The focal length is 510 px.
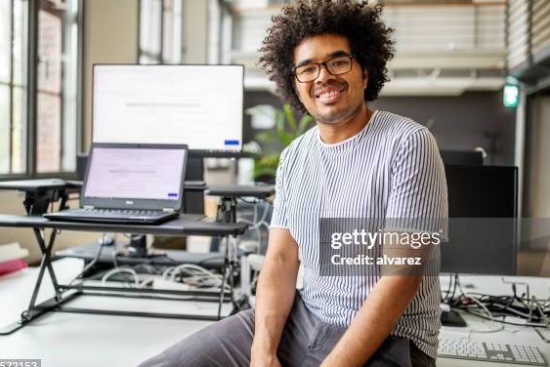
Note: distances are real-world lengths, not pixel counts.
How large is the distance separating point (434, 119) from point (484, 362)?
30.8 feet

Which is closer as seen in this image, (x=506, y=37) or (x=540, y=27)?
(x=540, y=27)

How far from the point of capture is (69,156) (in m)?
4.08

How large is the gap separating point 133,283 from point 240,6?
26.6ft

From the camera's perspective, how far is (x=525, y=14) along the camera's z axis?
7.29 m

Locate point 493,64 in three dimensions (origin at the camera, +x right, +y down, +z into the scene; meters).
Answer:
(3.47, -1.89, 8.08)

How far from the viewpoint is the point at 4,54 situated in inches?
127

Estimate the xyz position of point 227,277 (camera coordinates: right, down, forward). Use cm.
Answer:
(-20, 39, 210)

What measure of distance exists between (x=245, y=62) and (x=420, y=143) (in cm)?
723

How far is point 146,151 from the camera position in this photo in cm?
201

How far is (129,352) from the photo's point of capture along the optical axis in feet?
5.22

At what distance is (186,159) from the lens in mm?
1986

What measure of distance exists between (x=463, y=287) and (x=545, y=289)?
0.34 m

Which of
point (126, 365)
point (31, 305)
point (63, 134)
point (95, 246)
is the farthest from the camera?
point (63, 134)

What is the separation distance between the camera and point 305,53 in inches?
55.0

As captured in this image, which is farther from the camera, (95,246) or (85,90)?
(85,90)

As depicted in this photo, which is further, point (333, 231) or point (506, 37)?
point (506, 37)

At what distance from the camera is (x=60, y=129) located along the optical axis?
157 inches

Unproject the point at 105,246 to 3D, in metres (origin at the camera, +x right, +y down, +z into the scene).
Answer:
(-0.87, 0.32, 2.57)

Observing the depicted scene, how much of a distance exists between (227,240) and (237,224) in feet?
0.51

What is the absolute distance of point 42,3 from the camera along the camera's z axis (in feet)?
12.0

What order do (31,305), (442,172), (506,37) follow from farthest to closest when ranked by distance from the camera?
(506,37), (31,305), (442,172)

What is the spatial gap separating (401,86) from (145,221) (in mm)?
7980
